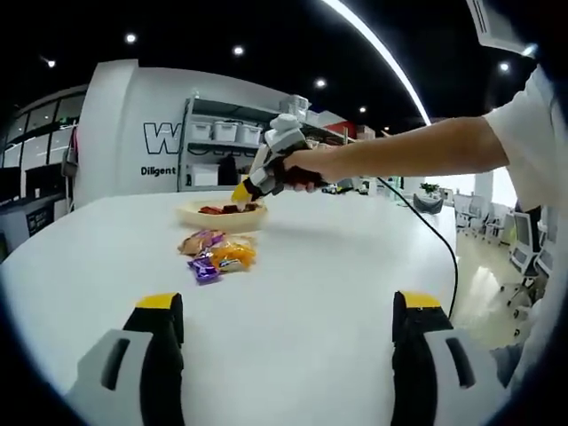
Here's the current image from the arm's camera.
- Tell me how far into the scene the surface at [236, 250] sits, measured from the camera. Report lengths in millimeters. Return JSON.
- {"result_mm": 225}
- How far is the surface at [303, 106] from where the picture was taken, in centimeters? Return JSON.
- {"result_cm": 293}
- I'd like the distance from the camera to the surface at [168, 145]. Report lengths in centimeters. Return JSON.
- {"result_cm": 219}
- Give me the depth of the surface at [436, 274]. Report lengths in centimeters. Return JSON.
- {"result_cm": 19}
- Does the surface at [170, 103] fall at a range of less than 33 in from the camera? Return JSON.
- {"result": false}
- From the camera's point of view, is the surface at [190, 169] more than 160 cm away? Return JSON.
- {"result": true}
